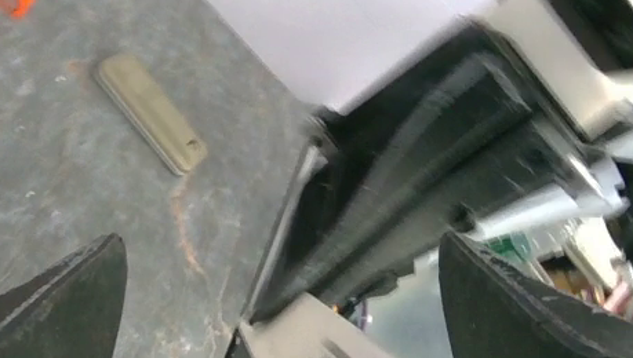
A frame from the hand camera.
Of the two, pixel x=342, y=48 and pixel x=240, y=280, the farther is pixel x=342, y=48.
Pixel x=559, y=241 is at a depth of 855 millimeters.
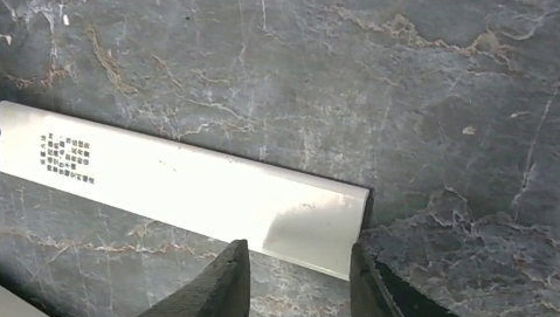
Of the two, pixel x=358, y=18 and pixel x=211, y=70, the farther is pixel x=211, y=70.
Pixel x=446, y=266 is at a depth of 140 millimeters.
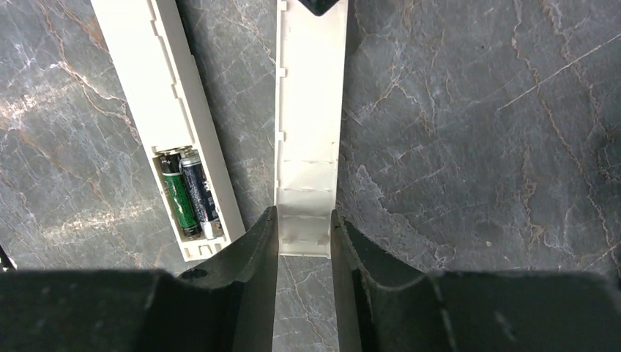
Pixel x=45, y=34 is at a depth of 163 millimeters.
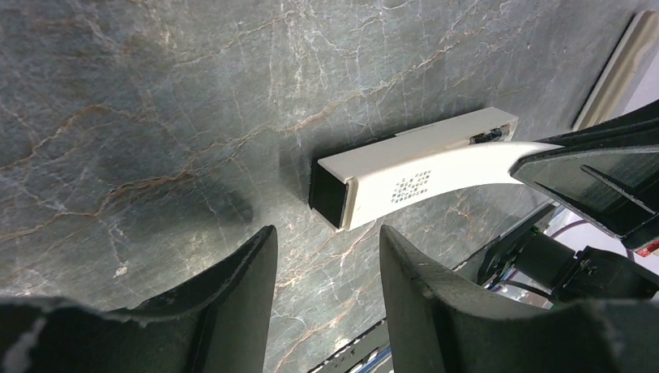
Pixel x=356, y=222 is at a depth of 154 millimeters.
